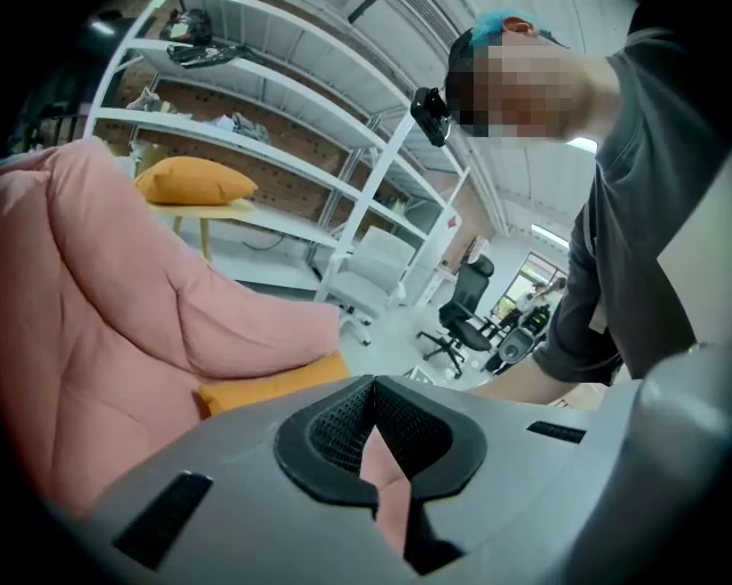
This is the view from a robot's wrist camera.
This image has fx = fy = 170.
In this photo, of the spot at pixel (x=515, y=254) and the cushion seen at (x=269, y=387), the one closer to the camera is the cushion seen at (x=269, y=387).
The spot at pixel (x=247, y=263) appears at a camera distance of 1.26 m.
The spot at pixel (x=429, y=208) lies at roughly 2.03 m from the camera.
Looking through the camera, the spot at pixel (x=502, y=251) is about 4.38 m away.
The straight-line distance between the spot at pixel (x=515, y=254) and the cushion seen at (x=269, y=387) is 6.09 m.
